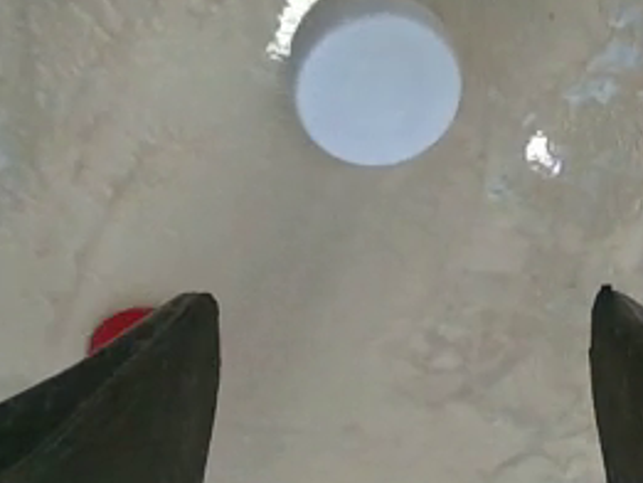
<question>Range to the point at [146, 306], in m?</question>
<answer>roughly 0.267 m</answer>
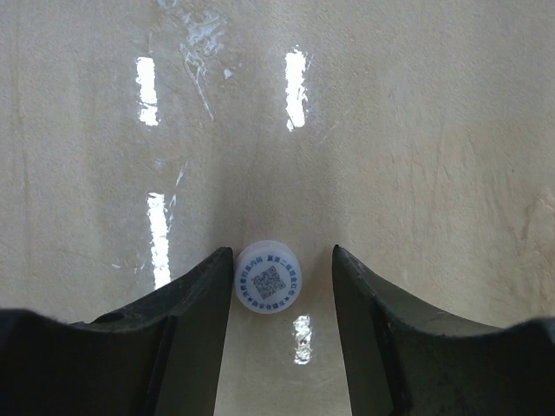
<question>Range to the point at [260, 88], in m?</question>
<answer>roughly 0.145 m</answer>
